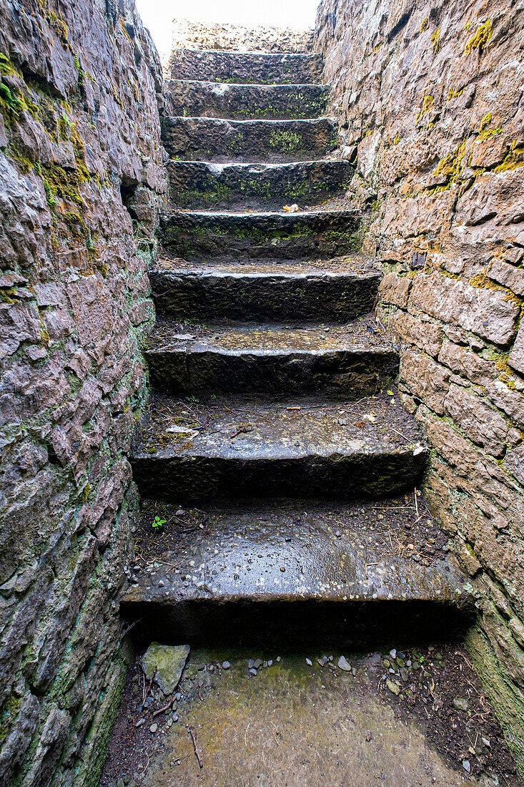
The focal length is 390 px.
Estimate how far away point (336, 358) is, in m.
1.421
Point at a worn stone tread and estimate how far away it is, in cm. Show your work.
Pixel: (309, 576)
Endpoints: (134, 579), (455, 569)
Size in the image = √((455 - 134)² + (579 - 569)²) = 321 px
Physical size ≈ 90.1 cm
Depth = focal length · physical size / size in the image = 390 · 90.1 / 321 = 109.5 cm
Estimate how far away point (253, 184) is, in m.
1.969
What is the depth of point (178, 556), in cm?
112.8
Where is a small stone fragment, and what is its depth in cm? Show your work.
Pixel: (165, 664)
Endpoints: (164, 644), (166, 695)
Size in the image = √((166 - 164)² + (695 - 644)²) = 51 px
Physical size ≈ 13.8 cm
Depth = focal length · physical size / size in the image = 390 · 13.8 / 51 = 105.5 cm
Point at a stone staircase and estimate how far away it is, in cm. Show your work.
Pixel: (274, 386)
Endpoints: (236, 56), (307, 637)
Size in the image = √((307 - 236)² + (637 - 56)²) = 585 px
Physical size ≈ 212.9 cm
Depth = focal length · physical size / size in the image = 390 · 212.9 / 585 = 141.9 cm
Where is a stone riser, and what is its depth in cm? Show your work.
Pixel: (296, 622)
Endpoints: (126, 618), (470, 622)
Size in the image = √((470 - 126)² + (622 - 618)²) = 344 px
Physical size ≈ 95.0 cm
Depth = focal length · physical size / size in the image = 390 · 95.0 / 344 = 107.7 cm
